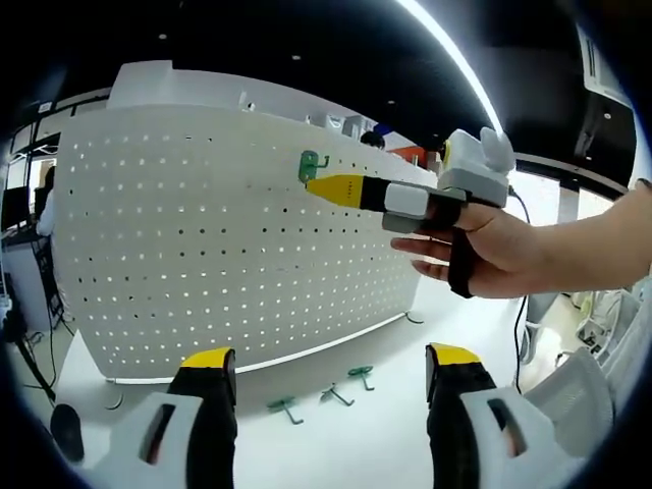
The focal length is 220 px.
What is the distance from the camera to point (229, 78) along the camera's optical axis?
1.858m

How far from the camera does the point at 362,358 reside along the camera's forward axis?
0.372 metres

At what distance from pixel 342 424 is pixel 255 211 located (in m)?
0.306

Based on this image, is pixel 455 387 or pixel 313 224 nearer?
pixel 455 387

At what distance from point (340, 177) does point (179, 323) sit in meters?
0.257

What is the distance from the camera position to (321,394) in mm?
277

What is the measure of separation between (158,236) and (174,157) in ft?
0.287

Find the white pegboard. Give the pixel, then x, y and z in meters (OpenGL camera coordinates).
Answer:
[205,245], at (-0.142, 0.005, -0.218)

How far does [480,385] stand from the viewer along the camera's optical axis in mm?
58

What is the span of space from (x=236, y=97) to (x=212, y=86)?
0.380 m

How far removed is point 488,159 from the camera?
14.0 centimetres

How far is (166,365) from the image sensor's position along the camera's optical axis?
0.211 metres

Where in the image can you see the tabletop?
(336, 438)

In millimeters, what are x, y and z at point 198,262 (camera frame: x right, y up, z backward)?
(-152, -15, -218)

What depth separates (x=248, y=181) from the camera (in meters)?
0.228

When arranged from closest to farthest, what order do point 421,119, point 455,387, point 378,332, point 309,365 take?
point 455,387 < point 309,365 < point 378,332 < point 421,119

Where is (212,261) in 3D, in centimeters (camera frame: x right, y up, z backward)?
(-13.8, -1.4, -22.8)

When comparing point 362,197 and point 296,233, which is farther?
point 296,233

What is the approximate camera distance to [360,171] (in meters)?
0.320
